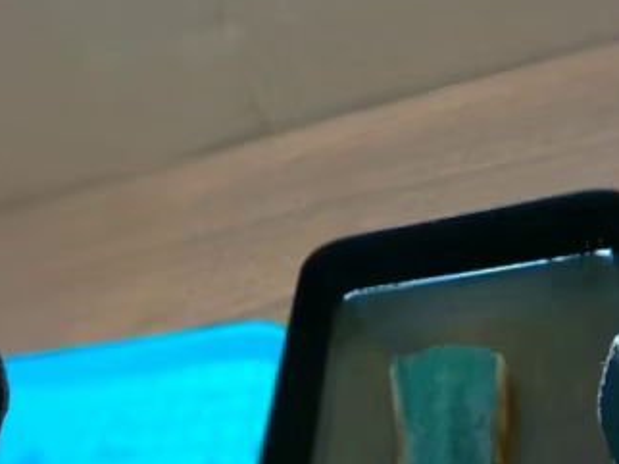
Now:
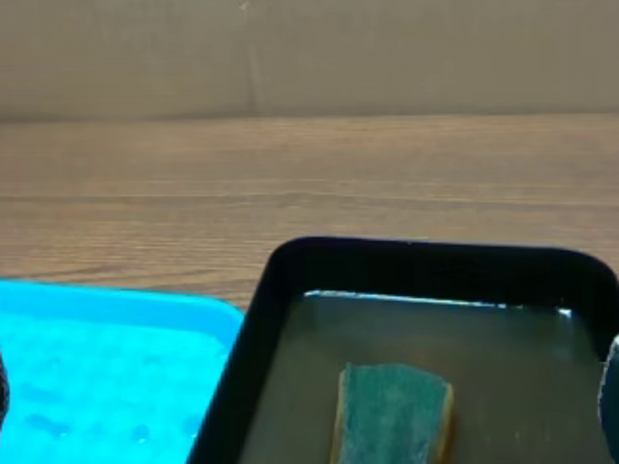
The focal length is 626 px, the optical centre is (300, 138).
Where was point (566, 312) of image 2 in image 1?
[606, 253]
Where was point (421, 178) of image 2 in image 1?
[442, 153]
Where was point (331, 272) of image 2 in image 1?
[364, 270]
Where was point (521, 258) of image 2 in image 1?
[548, 210]
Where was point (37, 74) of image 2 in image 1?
[57, 147]
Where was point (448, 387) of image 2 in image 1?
[499, 357]
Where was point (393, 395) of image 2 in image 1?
[443, 377]
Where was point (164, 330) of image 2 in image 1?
[219, 364]
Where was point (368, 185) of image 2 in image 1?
[390, 174]
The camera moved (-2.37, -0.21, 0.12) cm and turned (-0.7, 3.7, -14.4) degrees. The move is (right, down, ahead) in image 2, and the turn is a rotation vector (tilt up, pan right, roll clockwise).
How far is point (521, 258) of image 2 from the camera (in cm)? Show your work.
Same point in image 1: (548, 210)
Lens distortion: small
With the camera's turn undone = (548, 210) rotated by (0.7, -3.7, 14.4) degrees = (478, 254)
Disparity in x = 478 − 521 = -43 px
Pixels from centre = 478 − 300 = 178 px
Depth = (focal length × move right − pixels from centre × move ahead) ÷ disparity = (626 × (-2.37) − 178 × 0.12) ÷ (-43) = (-1483.62 − 21.36) ÷ (-43) = -1504.98 ÷ (-43) = 35.0 cm
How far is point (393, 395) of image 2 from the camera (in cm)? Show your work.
Same point in image 1: (443, 377)
Lens distortion: small
With the camera's turn undone = (443, 377) rotated by (0.7, -3.7, 14.4) degrees = (339, 389)
Disparity in x = 339 − 393 = -54 px
Pixels from centre = 339 − 300 = 39 px
Depth = (focal length × move right − pixels from centre × move ahead) ÷ disparity = (626 × (-2.37) − 39 × 0.12) ÷ (-54) = (-1483.62 − 4.68) ÷ (-54) = -1488.3 ÷ (-54) = 27.6 cm
